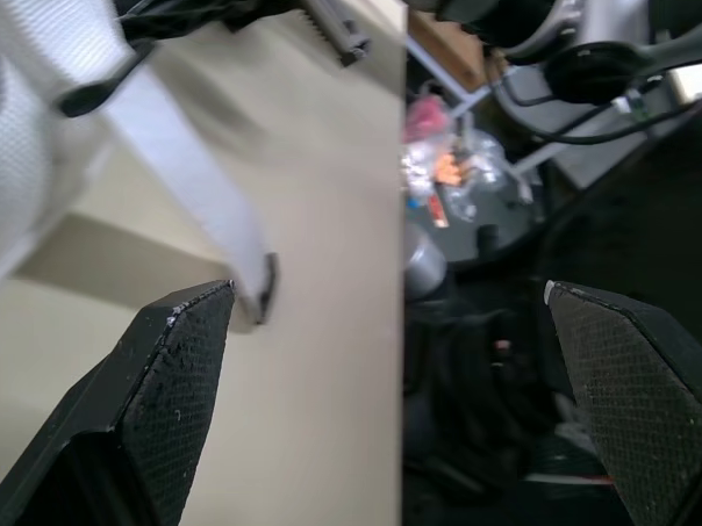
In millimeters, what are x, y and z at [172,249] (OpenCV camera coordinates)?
(-63, -5, 162)

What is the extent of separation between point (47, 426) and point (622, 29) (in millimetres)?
343

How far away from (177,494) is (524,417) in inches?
9.66

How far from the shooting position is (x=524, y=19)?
0.279 m

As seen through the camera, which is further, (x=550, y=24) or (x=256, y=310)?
(x=550, y=24)

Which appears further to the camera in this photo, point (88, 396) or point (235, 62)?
point (235, 62)

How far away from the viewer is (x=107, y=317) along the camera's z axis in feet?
0.461

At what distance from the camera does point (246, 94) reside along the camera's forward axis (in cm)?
22.0

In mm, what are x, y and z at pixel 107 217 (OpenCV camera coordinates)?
(-81, -15, 151)

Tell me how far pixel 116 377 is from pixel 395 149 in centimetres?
24.7

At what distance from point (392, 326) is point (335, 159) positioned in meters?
0.093

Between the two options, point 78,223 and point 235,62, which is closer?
point 78,223

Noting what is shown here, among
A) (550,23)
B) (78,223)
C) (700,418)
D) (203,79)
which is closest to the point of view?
(700,418)

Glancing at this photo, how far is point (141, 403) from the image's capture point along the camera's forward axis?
6.1 centimetres

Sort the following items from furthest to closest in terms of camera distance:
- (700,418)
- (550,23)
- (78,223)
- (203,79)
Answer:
(550,23) > (203,79) > (78,223) > (700,418)

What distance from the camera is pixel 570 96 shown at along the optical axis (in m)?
0.307

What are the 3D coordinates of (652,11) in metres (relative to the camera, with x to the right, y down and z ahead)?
(0.185, -0.155, 0.276)

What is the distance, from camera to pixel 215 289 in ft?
0.303

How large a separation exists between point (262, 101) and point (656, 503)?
21.5 cm

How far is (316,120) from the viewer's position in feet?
0.814

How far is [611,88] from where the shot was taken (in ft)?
0.944

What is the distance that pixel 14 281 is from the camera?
12.7cm

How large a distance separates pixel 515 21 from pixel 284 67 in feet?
0.492
